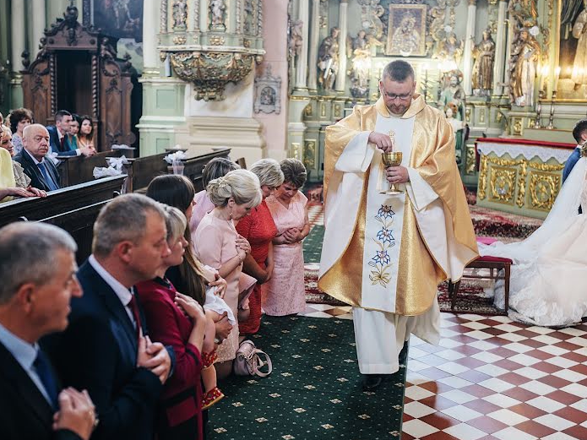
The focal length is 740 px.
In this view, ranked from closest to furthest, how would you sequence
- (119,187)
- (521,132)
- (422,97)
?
(422,97) < (119,187) < (521,132)

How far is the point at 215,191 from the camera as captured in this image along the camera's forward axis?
4.46 meters

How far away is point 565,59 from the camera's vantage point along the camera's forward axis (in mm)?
13156

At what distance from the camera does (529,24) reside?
13391 millimetres

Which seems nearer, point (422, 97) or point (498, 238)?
point (422, 97)

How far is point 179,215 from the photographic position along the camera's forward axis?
2.59 metres

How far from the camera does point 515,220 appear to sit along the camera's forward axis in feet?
36.9

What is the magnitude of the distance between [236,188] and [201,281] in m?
1.32

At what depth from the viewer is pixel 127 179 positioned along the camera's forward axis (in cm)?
678

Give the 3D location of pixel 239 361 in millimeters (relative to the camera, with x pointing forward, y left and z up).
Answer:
(4775, 348, -909)

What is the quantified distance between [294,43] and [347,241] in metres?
10.8

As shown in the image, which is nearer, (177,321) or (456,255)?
(177,321)

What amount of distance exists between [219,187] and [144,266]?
7.67 ft

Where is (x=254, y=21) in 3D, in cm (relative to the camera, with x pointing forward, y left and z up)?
(1071, 56, 286)

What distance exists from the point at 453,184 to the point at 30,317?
3415 mm

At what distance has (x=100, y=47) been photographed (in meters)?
12.5

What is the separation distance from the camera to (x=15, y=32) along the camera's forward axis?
13.1 m

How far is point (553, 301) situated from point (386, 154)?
291 cm

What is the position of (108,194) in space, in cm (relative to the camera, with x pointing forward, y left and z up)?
(546, 136, 19)

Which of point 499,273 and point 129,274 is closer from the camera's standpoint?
point 129,274

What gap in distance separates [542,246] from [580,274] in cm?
43

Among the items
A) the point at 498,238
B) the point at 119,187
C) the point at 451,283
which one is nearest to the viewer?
the point at 119,187

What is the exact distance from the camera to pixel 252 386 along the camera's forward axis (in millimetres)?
4675
